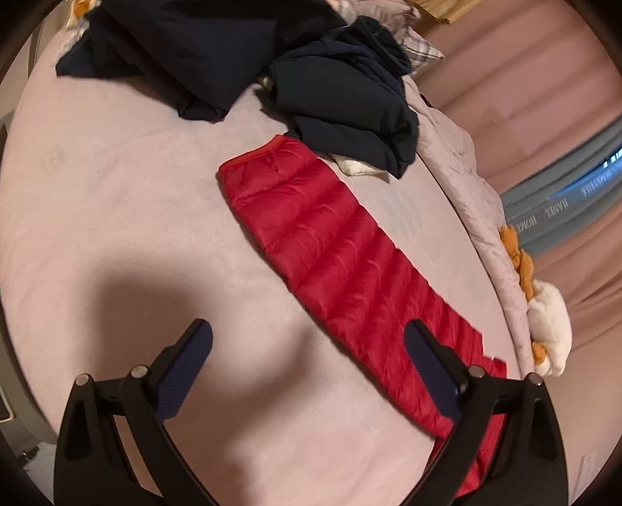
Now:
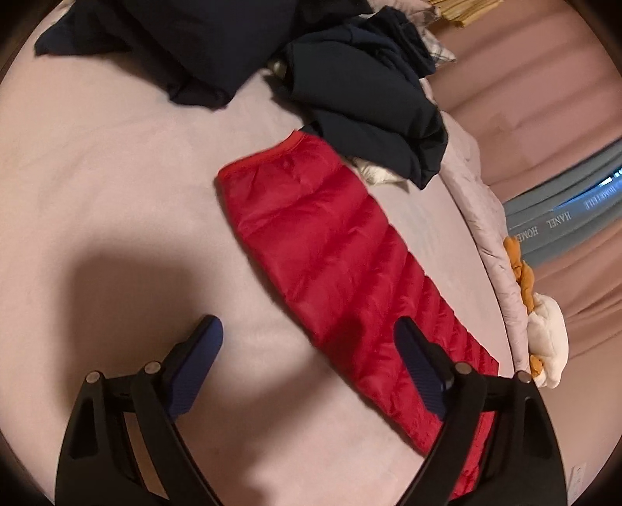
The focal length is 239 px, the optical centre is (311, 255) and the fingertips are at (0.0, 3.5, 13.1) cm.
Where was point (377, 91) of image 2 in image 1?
[348, 96]
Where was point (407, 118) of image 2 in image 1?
[377, 116]
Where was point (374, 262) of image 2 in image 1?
[344, 238]
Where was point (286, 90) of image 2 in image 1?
[271, 102]
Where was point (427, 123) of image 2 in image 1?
[395, 119]
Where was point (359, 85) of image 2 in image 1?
[332, 92]
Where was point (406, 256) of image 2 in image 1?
[375, 232]
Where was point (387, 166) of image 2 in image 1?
[362, 160]
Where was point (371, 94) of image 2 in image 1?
[343, 99]
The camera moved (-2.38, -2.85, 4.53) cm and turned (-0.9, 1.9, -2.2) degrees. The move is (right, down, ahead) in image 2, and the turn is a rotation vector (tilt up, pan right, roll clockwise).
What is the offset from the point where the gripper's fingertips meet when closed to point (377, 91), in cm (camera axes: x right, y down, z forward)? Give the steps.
Match in image 1: (348, 96)
Lens distortion: too large to triangulate
Estimated depth ~ 20.2 cm
Right of the camera ~ 7.0 cm
Down from the camera ~ -17.3 cm
From the fingertips = (right, down, depth) - fingertips = (7.0, -17.3, 20.2) - (0.0, 3.5, 13.1) = (7.0, -20.8, 7.1) cm
Between the fingers? no
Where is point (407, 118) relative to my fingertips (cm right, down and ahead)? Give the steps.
Match in image 1: (377, 116)
Lens distortion: too large to triangulate
Estimated depth ~ 22.1 cm
Right of the camera ~ 10.8 cm
Down from the camera ~ -15.5 cm
From the fingertips = (right, down, depth) - fingertips = (10.8, -15.5, 22.1) - (0.0, 3.5, 13.1) = (10.8, -19.0, 9.0) cm
Between the fingers? no
